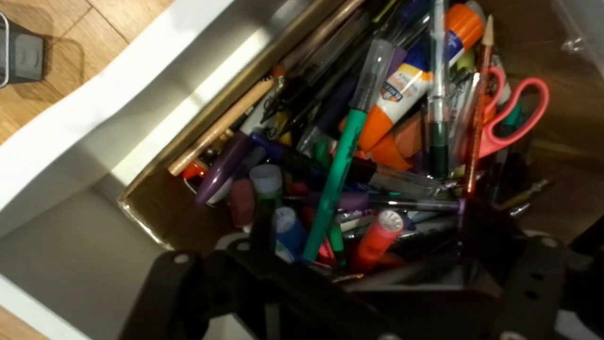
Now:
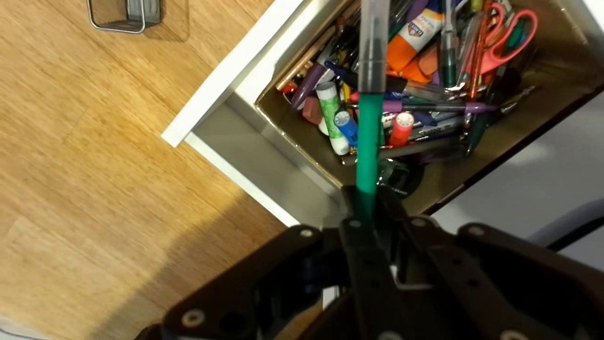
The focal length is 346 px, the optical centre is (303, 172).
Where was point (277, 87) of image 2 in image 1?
[171, 169]
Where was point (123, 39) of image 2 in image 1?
out of view
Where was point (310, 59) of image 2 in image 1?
[230, 127]
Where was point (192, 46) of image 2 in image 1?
hidden
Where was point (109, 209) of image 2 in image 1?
out of view
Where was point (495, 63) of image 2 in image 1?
[496, 146]
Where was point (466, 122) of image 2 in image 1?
[459, 225]
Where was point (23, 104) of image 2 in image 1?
out of view
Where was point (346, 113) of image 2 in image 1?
[291, 212]
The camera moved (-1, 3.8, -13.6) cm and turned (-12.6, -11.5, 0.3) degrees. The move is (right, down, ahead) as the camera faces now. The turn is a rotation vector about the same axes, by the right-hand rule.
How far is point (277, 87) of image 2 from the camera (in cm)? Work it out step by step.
Same point in image 1: (171, 169)
Lens distortion: small
Corrected for the turn = (171, 169) rotated by (12.6, 11.5, -0.3) degrees = (244, 94)
Parallax in x = 244 − 277 = -33 px
Pixels from centre = 244 − 303 = -59 px
Depth = (focal length × move right − pixels from centre × move ahead) / parallax = (346 × (-1) − (-59) × (-13.6)) / (-33) = (-346 − 802.4) / (-33) = -1148.4 / (-33) = 34.8 cm
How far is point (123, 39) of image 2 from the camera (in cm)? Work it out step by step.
Same point in image 1: out of view, so can't triangulate
Depth ≈ 75.3 cm
